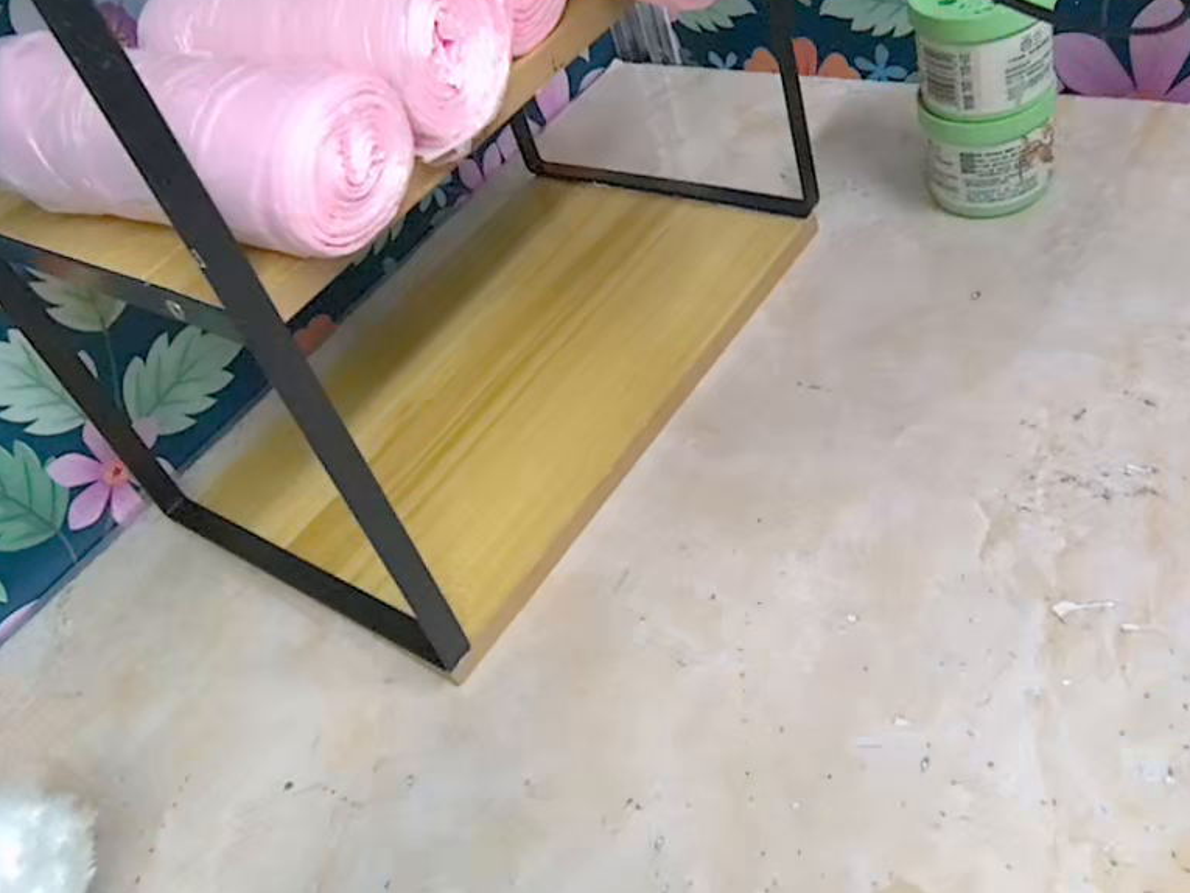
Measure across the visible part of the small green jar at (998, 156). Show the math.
Physical span ≈ 6.2 cm
Edge pixels: (927, 163), (1054, 152)
Apparent span = √((1054 - 927)² + (163 - 152)²) = 127 px
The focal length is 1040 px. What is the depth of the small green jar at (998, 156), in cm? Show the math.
Distance from the camera = focal length · physical span / apparent span = 1040 · 6.2 / 127 = 50.8 cm
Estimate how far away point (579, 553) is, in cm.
44.8
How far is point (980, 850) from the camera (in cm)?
32.3
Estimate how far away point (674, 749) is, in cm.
37.2
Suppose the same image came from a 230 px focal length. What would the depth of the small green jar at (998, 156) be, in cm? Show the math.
Distance from the camera = focal length · physical span / apparent span = 230 · 6.2 / 127 = 11.2 cm
